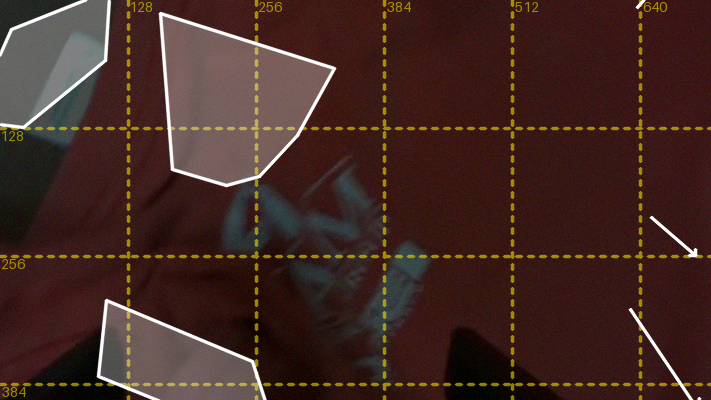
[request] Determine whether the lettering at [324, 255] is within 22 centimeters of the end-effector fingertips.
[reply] Yep
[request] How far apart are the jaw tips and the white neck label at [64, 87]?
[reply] roughly 12.4 centimeters
